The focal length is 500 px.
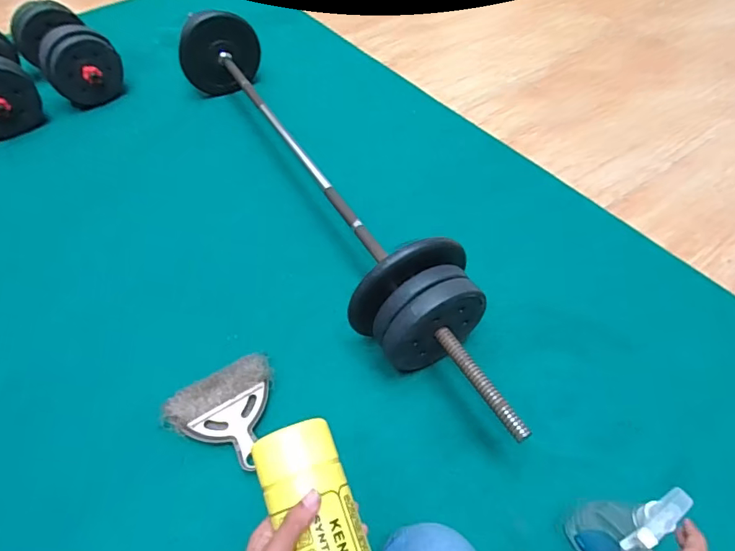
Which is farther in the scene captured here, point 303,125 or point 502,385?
point 303,125

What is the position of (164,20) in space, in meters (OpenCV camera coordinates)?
(-0.649, -0.815, 1.605)

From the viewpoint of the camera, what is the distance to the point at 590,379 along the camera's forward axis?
34.16 inches

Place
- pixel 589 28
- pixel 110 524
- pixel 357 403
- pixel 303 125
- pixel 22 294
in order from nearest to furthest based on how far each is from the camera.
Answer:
pixel 357 403
pixel 110 524
pixel 22 294
pixel 303 125
pixel 589 28

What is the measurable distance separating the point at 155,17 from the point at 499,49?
1092mm

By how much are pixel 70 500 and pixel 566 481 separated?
0.857 metres

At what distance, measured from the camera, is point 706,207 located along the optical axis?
1.056 meters

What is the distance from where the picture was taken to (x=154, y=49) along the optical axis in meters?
1.496

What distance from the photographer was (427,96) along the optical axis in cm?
134.4

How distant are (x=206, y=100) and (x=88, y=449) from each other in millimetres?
912

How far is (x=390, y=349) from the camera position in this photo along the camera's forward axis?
75.5cm

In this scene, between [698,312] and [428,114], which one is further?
[428,114]

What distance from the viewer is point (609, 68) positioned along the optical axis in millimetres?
1439

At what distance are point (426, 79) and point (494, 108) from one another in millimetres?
218

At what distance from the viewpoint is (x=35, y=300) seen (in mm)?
1049

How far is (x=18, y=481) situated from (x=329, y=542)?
837mm

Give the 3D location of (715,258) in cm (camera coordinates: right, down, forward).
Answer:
(68.9, -3.3, 97.6)

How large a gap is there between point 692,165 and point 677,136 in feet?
0.378

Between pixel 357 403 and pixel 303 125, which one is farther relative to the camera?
pixel 303 125

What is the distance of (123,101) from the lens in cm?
137.5

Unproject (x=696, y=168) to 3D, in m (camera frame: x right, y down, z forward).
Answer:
(0.760, -0.248, 1.144)

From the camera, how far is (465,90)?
135.7 centimetres

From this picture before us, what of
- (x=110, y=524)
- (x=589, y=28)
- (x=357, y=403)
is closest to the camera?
(x=357, y=403)
